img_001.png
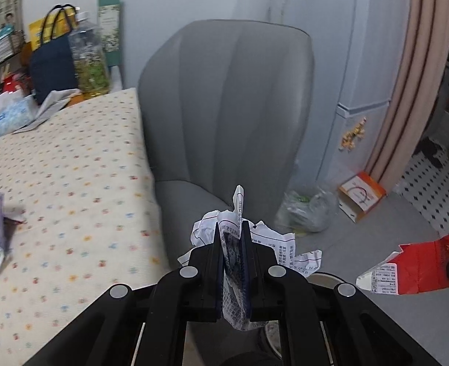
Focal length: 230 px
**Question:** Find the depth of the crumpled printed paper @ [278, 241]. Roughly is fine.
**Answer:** 13 centimetres

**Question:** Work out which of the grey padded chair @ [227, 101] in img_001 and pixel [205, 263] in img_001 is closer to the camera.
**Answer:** pixel [205, 263] in img_001

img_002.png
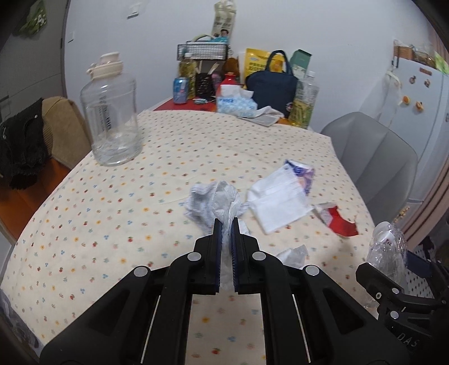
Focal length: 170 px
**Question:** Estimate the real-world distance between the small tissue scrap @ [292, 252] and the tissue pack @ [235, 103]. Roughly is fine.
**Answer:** 52 centimetres

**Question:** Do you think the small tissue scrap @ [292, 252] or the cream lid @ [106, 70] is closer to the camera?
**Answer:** the small tissue scrap

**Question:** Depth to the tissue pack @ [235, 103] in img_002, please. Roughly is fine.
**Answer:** 55 centimetres

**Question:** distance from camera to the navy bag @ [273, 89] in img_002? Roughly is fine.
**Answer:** 60 centimetres

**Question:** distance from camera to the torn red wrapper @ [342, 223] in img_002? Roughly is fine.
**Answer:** 25 centimetres

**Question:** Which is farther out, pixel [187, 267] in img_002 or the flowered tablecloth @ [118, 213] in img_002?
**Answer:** the flowered tablecloth @ [118, 213] in img_002

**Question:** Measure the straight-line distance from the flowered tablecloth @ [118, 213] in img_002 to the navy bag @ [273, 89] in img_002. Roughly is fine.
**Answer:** 66 centimetres

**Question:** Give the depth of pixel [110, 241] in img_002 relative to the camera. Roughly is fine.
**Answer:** 18 centimetres

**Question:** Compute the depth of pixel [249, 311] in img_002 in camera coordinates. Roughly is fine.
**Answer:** 14 centimetres

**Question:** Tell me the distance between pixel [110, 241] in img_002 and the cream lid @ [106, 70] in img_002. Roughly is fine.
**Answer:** 28 centimetres

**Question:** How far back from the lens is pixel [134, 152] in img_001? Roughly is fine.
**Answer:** 31 centimetres

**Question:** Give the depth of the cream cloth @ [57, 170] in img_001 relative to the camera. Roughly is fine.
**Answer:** 28 centimetres

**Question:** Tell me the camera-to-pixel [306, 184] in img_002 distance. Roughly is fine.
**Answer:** 27 centimetres

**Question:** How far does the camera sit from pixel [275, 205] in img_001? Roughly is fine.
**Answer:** 43 centimetres

